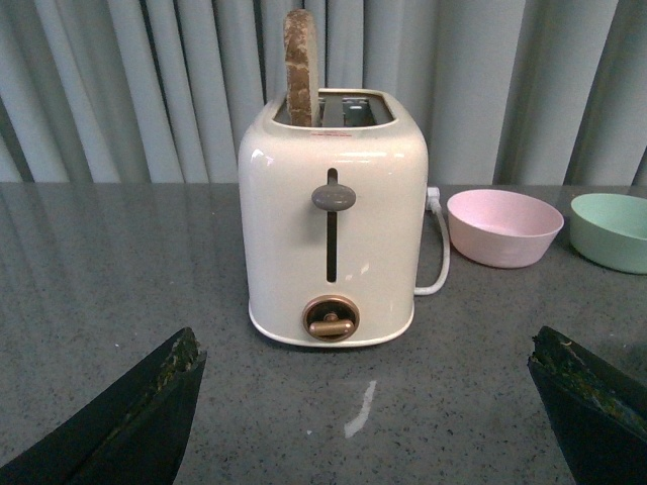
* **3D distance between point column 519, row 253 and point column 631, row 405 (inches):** 13.9
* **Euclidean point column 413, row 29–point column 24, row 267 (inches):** 21.6
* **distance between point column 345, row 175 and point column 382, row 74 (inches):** 14.8
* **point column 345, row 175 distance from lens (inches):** 9.2
